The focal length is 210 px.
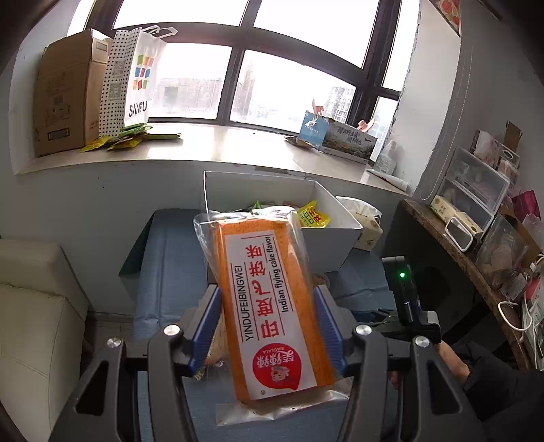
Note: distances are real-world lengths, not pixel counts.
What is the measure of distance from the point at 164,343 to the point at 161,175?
460mm

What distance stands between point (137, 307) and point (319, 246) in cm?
33.2

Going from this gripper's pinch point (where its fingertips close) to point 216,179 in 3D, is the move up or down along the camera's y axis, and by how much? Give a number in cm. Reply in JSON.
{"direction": "up", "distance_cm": 16.0}

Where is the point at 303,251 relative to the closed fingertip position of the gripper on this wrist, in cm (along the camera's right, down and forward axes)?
(2.5, -2.3, 1.6)

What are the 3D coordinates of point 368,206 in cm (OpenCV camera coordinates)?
(25.1, -7.4, 48.0)

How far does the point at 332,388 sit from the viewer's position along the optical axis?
3.47 inches

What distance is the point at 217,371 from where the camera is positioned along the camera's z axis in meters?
0.23

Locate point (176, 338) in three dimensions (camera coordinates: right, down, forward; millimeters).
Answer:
(-38, 43, 73)

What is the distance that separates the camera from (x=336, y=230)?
1.181 ft

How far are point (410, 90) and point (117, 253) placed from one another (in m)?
1.35

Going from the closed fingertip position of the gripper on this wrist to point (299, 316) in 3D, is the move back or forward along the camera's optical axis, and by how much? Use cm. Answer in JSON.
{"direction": "back", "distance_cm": 1.8}

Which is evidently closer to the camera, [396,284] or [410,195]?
[396,284]

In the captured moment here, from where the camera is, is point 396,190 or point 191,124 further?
point 191,124

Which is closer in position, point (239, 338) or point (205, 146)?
point (239, 338)

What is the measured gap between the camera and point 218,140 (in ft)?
2.02

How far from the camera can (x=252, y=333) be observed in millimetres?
107

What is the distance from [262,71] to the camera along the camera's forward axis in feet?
2.55

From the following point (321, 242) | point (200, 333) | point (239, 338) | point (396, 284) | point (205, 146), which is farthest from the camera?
point (205, 146)

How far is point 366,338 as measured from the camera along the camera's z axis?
0.233 ft

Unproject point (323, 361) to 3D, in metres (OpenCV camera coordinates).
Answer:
(0.029, 0.068, 0.095)

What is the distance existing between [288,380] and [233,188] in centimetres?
43.2

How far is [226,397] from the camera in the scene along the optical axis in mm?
206

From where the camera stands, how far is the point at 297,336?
0.345 ft

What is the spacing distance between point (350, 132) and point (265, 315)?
36.91 inches

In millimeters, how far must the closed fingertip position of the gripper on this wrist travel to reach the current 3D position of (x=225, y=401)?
197

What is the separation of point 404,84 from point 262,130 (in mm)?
785

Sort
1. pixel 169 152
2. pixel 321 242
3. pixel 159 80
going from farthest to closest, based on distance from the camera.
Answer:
pixel 159 80, pixel 169 152, pixel 321 242
